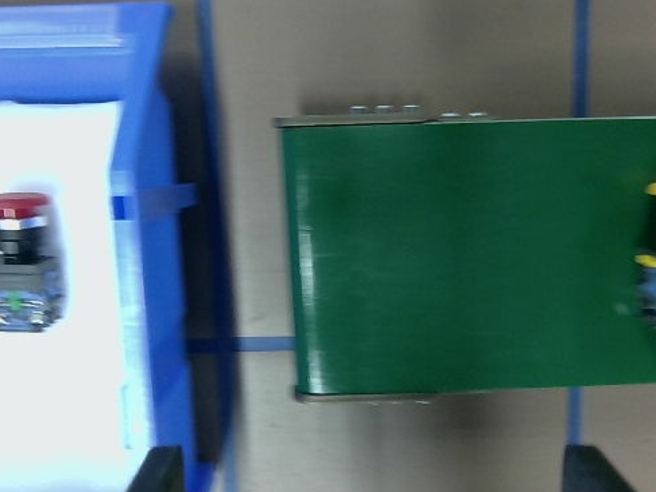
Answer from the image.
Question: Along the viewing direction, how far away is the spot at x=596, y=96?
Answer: About 39.9 cm.

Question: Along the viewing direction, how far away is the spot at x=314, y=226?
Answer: About 34.1 cm.

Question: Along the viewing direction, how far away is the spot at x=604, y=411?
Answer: About 43.3 cm.

